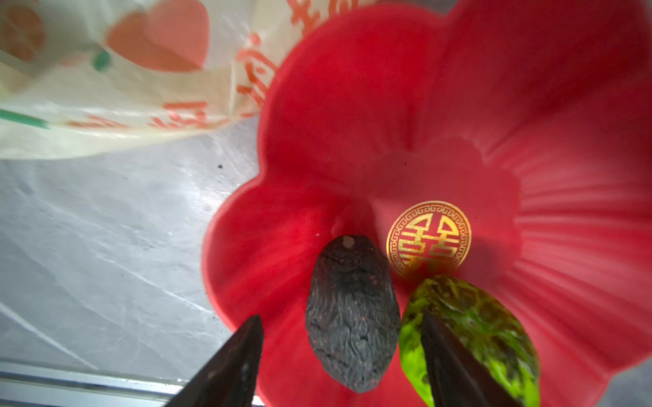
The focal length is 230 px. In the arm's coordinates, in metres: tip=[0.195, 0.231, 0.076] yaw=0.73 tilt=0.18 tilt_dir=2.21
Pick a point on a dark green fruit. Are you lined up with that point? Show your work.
Dark green fruit: at (351, 310)
Spot straight below the gripper: (336, 294)
Error right in the image ≈ 0.008 m
Error up in the image ≈ -0.006 m
Image right, in the arm's axes = (cos(yaw), sin(yaw)) = (cos(0.73), sin(0.73)) = (0.745, 0.667)
Image up, in the arm's axes = (-sin(yaw), cos(yaw)) = (-0.667, 0.745)
Move = error right · image right + error up · image up = 0.008 · (0.745, 0.667) + (-0.006) · (-0.667, 0.745) = (0.010, 0.001) m
Target = tip + move = (0.195, 0.231) + (0.010, 0.001) = (0.205, 0.232) m
Distance to move = √(0.010² + 0.001²) = 0.010 m
Lined up (within 0.02 m)? 0.010 < 0.02, so yes
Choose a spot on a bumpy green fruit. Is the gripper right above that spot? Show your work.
Bumpy green fruit: at (483, 324)
Spot straight below the gripper: (336, 294)
Error right in the image ≈ 0.080 m
Error up in the image ≈ -0.020 m
Image right, in the arm's axes = (cos(yaw), sin(yaw)) = (cos(0.73), sin(0.73)) = (0.745, 0.667)
Image up, in the arm's axes = (-sin(yaw), cos(yaw)) = (-0.667, 0.745)
Move = error right · image right + error up · image up = 0.080 · (0.745, 0.667) + (-0.020) · (-0.667, 0.745) = (0.073, 0.038) m
Target = tip + move = (0.195, 0.231) + (0.073, 0.038) = (0.268, 0.269) m
Distance to move = √(0.073² + 0.038²) = 0.082 m
Lined up (within 0.02 m)? 0.082 ≥ 0.02, so no
